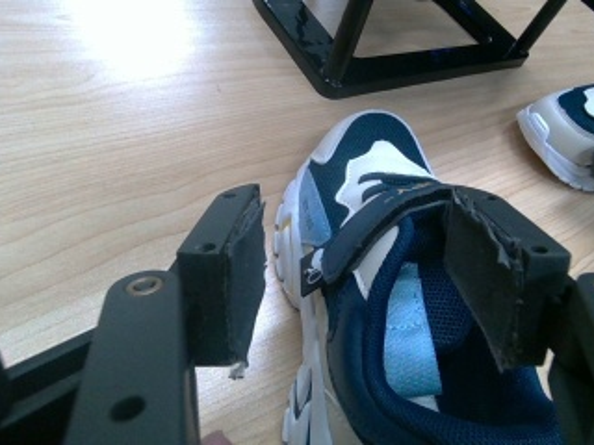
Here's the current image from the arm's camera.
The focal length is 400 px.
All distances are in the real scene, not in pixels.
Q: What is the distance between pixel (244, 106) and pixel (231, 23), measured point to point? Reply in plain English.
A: The real-world distance between pixel (244, 106) and pixel (231, 23) is approximately 9.6 cm.
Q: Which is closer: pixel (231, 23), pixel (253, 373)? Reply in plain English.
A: Of the two, pixel (231, 23) and pixel (253, 373), the one nearest the camera is pixel (253, 373).
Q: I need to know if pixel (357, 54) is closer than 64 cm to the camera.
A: yep
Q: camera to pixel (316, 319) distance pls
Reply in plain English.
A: The image puts pixel (316, 319) at a depth of 16.3 cm.
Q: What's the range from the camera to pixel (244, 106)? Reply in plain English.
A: Pixel (244, 106) has a depth from the camera of 28.0 cm.
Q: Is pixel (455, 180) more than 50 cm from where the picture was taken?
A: nope
